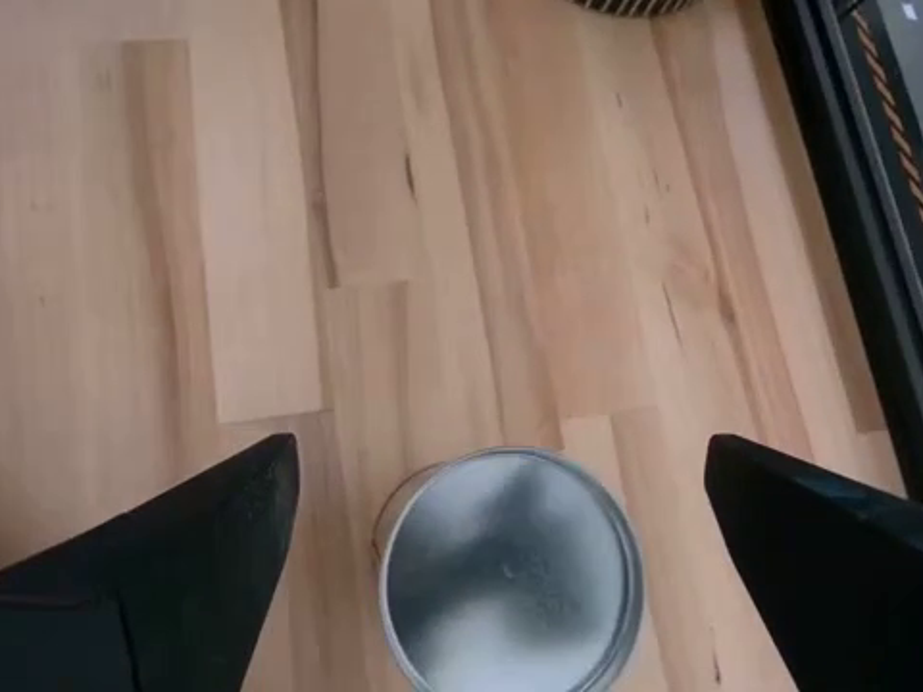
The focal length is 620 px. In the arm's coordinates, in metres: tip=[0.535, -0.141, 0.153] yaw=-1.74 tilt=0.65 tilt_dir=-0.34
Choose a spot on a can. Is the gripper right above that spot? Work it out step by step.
Can: pixel (502, 541)
Where the gripper would land: (470, 479)
Offset right in the picture: about 0.009 m
Offset up in the picture: about -0.015 m
Picture right, in the arm's axes = (cos(yaw), sin(yaw)) = (cos(-1.74), sin(-1.74)) = (-0.168, -0.986)
Picture up, in the arm's axes = (-sin(yaw), cos(yaw)) = (0.986, -0.168)
Move = offset right * picture right + offset up * picture up = 0.009 * (-0.168, -0.986) + (-0.015) * (0.986, -0.168) = (-0.016, -0.006) m
Goal = tip + move = (0.535, -0.141) + (-0.016, -0.006) = (0.519, -0.147) m
Length of the move = sqrt((-0.016)^2 + (-0.006)^2) = 0.017 m
Lined up (within 0.02 m)? 0.017 < 0.02, so yes
